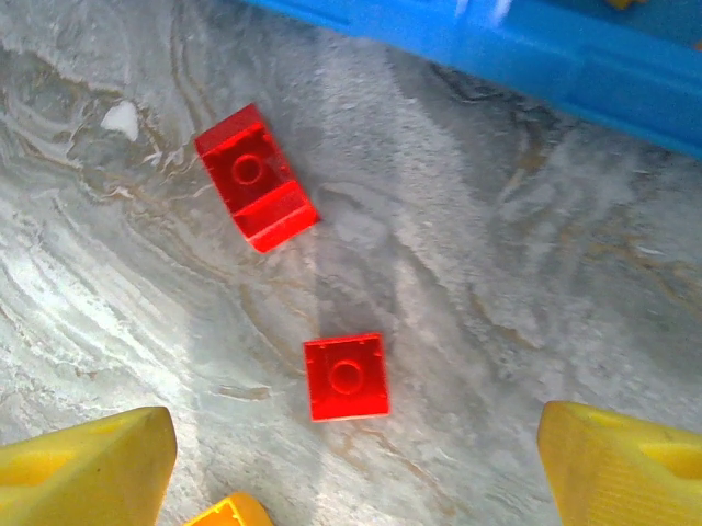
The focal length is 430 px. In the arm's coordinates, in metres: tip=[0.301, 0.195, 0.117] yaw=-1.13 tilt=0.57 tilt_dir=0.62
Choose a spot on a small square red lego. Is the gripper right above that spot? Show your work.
Small square red lego: pixel (347, 380)
Going straight down, the gripper lands at: (378, 376)
Offset right in the picture ≈ -0.013 m
Offset up in the picture ≈ -0.003 m
Picture right, in the arm's axes = (cos(yaw), sin(yaw)) = (cos(-1.13), sin(-1.13)) = (0.427, -0.904)
Picture up, in the arm's axes = (-sin(yaw), cos(yaw)) = (0.904, 0.427)
Move = offset right · picture right + offset up · picture up = -0.013 · (0.427, -0.904) + (-0.003) · (0.904, 0.427) = (-0.008, 0.010) m
Goal = tip + move = (0.301, 0.195) + (-0.008, 0.010) = (0.293, 0.205) m
Length of the move = √((-0.008)² + 0.010²) = 0.013 m
Lined up (within 0.02 m)? 0.013 < 0.02, so yes
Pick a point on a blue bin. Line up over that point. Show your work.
Blue bin: pixel (622, 70)
Going straight down, the gripper lands at: (378, 376)
Offset right in the picture ≈ 0.084 m
Offset up in the picture ≈ 0.101 m
Picture right, in the arm's axes = (cos(yaw), sin(yaw)) = (cos(-1.13), sin(-1.13)) = (0.427, -0.904)
Picture up, in the arm's axes = (-sin(yaw), cos(yaw)) = (0.904, 0.427)
Move = offset right · picture right + offset up · picture up = 0.084 · (0.427, -0.904) + 0.101 · (0.904, 0.427) = (0.127, -0.033) m
Goal = tip + move = (0.301, 0.195) + (0.127, -0.033) = (0.428, 0.162) m
Length of the move = √(0.127² + (-0.033)²) = 0.131 m
Lined up before moving (within 0.02 m)? 0.131 ≥ 0.02, so no
